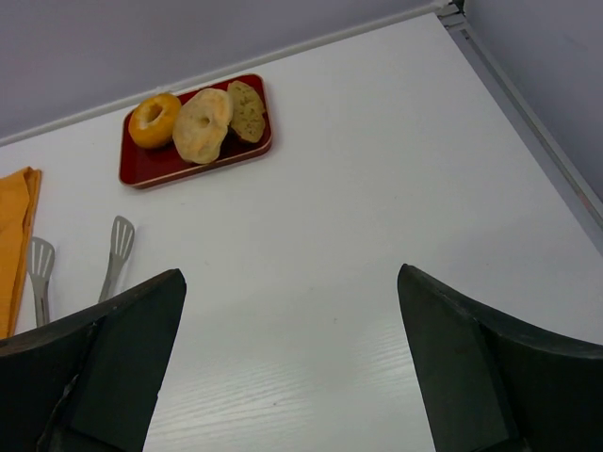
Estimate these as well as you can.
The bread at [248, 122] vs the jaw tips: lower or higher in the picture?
Higher

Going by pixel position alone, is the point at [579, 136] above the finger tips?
Yes

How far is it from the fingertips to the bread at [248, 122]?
Around 41.8 cm

